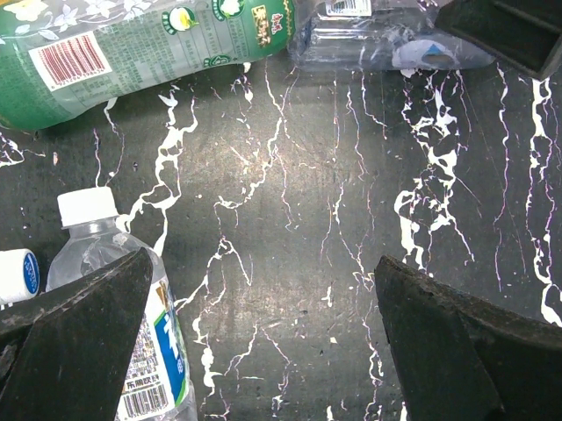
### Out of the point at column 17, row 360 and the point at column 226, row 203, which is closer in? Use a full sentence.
Between the point at column 17, row 360 and the point at column 226, row 203, the lens is nearest to the point at column 17, row 360.

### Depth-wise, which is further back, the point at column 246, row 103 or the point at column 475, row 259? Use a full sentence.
Of the point at column 246, row 103 and the point at column 475, row 259, the one with the larger depth is the point at column 475, row 259.

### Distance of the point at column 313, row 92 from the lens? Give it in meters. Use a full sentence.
The point at column 313, row 92 lies at roughly 0.29 m from the camera.

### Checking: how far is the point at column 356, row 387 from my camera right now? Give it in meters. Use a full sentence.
The camera is separated from the point at column 356, row 387 by 0.30 m.

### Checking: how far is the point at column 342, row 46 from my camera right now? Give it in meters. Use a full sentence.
The camera's distance to the point at column 342, row 46 comes out to 0.26 m.

